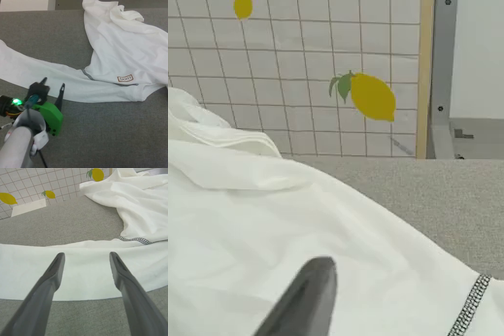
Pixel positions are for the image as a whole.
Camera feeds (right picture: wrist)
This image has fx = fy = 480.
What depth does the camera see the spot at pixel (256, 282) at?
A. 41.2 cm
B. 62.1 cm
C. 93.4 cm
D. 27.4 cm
D
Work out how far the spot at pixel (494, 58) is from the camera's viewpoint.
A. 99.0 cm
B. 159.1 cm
A
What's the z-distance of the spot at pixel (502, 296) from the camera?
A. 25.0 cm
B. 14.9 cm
A
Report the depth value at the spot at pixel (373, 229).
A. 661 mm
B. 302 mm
B
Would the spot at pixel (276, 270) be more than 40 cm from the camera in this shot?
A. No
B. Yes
A
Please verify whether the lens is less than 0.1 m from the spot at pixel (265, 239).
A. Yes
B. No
B
